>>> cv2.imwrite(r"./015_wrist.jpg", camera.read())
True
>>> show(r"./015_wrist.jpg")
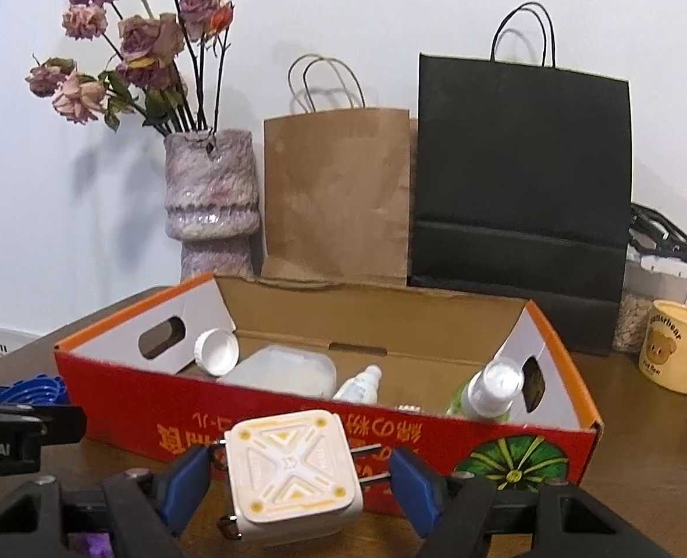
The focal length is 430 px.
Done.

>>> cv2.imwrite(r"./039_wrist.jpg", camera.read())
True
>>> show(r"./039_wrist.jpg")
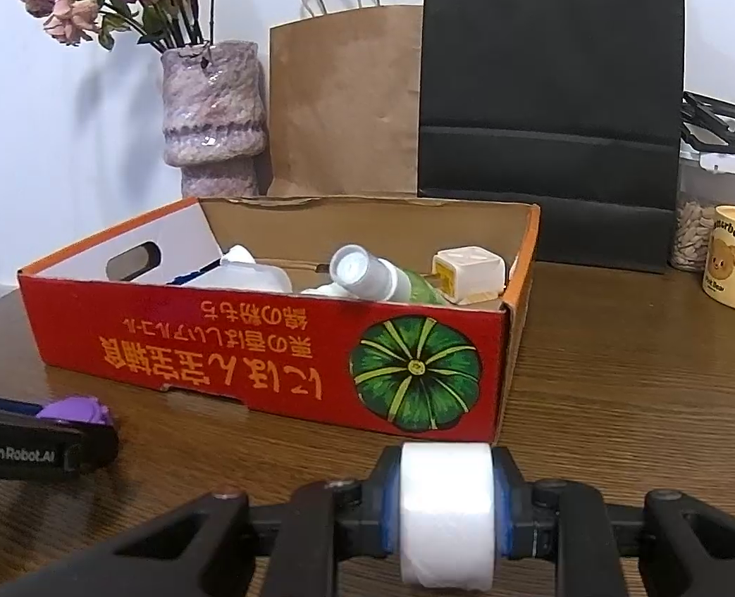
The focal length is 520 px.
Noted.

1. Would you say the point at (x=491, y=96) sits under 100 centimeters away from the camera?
yep
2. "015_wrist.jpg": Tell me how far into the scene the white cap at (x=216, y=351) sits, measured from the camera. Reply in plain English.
The distance between the lens and the white cap at (x=216, y=351) is 36.8 centimeters.
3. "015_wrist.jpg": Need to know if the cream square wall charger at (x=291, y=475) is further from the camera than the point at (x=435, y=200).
nope
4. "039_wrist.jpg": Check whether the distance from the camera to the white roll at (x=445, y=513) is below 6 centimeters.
nope
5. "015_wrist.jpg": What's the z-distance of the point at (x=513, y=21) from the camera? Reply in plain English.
The distance from the camera to the point at (x=513, y=21) is 49.9 centimeters.
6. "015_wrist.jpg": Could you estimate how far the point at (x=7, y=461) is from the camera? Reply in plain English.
The camera's distance to the point at (x=7, y=461) comes out to 9.8 centimeters.
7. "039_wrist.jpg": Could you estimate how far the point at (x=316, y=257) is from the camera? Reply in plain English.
The point at (x=316, y=257) sits 48.8 centimeters from the camera.
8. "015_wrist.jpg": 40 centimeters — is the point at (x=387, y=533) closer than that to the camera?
yep
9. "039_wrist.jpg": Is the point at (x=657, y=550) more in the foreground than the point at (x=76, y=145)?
yep
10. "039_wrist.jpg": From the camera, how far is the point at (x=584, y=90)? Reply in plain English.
Relative to the camera, the point at (x=584, y=90) sits at a depth of 43.2 centimeters.
